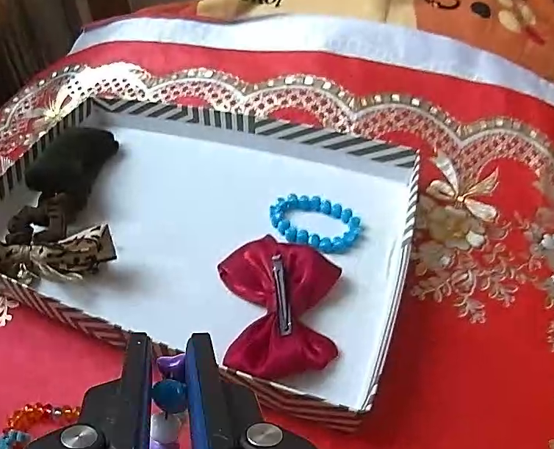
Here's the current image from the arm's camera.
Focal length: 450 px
(1) please estimate depth for the spot at (59, 23)
Give it in cm.
Solution: 70.7 cm
(2) If I drew a straight line from the spot at (59, 23) to the spot at (413, 412), how long would it be? Give it in cm.
Solution: 81.7 cm
(3) How far into the scene is the spot at (141, 19), counting from the camera? Give it in cm.
Solution: 50.8 cm
(4) The spot at (506, 391) nearer to the lens than the spot at (289, 218)?
Solution: yes
(5) Distance of the spot at (413, 412) from the lens? Give it in cm.
Solution: 24.8 cm
